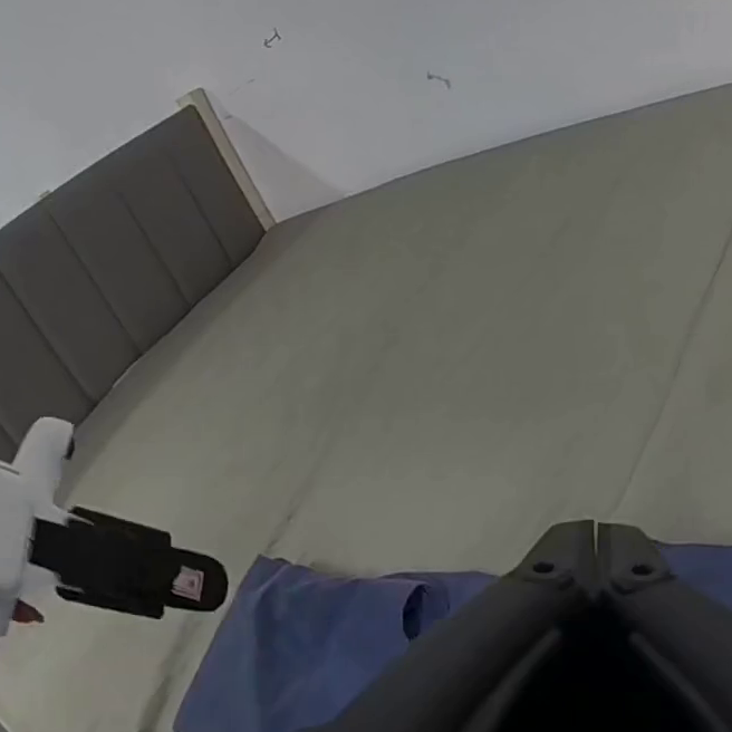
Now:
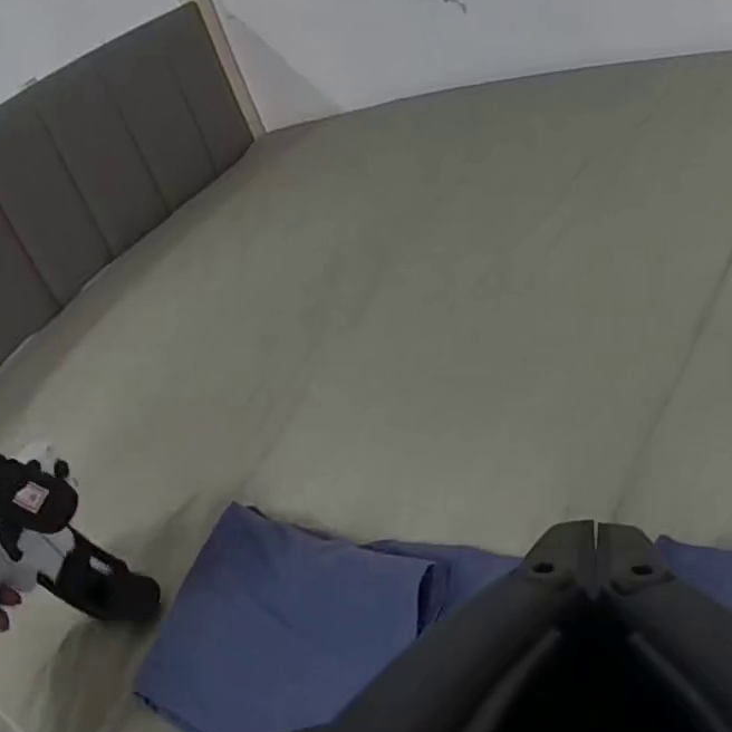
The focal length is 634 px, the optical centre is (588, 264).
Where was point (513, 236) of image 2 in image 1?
[508, 290]
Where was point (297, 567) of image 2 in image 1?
[321, 608]
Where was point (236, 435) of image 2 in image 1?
[262, 500]
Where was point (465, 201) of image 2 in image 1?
[463, 264]
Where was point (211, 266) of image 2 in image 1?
[232, 352]
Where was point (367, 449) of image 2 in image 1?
[383, 497]
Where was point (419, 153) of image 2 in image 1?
[418, 226]
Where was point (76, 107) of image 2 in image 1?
[90, 214]
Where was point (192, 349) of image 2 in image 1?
[218, 429]
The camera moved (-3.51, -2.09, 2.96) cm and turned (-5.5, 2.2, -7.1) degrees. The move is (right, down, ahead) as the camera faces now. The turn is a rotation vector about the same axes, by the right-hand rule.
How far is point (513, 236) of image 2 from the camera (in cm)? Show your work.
Match in image 1: (508, 290)
Lens distortion: small
Without the rotation = (508, 290) rotated by (5.5, -2.2, 7.1) degrees = (484, 218)
Parallax in x = 484 - 513 = -29 px
Pixels from centre = 484 - 588 = -104 px
Depth = (focal length · move right - pixels from centre · move ahead) / parallax = (634 · (-3.51) - (-104) · 2.96) / (-29) = (-2225.34 - (-307.84)) / (-29) = -1917.5 / (-29) = 66.1 cm
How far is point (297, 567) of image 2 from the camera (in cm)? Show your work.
Match in image 1: (321, 608)
Lens distortion: too large to triangulate
Estimated depth ≈ 35.5 cm
